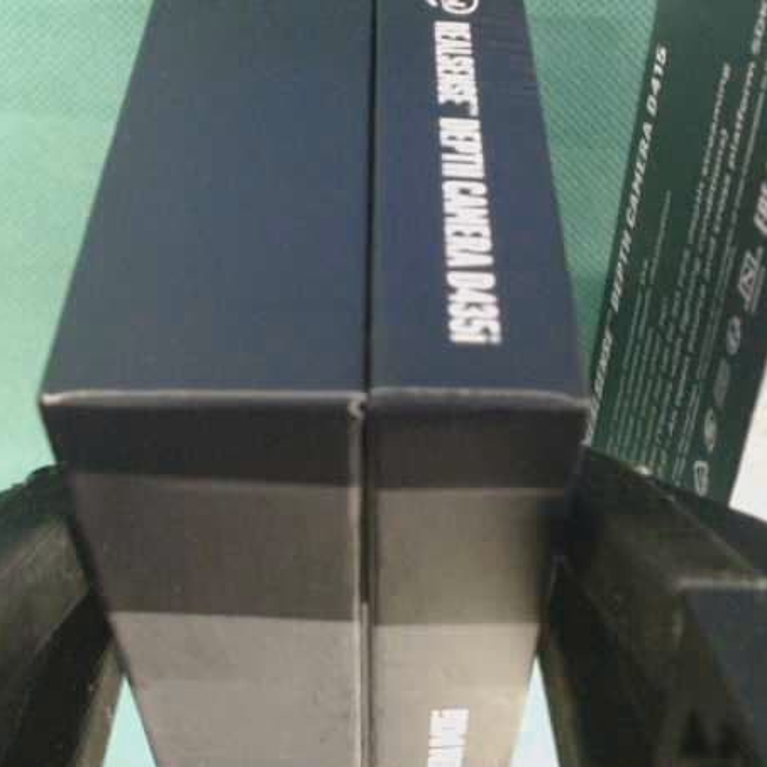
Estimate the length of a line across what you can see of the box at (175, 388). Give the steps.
True size ≈ 2.6 cm
Edges: (43, 387), (363, 391)
Size in pixels = √((363 − 43)² + (391 − 387)²) = 320 px
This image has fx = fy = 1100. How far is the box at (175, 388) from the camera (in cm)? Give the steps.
Depth = focal length × true size / size in pixels = 1100 × 2.6 / 320 = 8.9 cm
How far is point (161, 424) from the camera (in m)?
0.090
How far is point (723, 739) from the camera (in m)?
0.085
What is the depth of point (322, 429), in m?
0.090
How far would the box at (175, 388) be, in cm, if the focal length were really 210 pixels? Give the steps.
Depth = focal length × true size / size in pixels = 210 × 2.6 / 320 = 1.7 cm
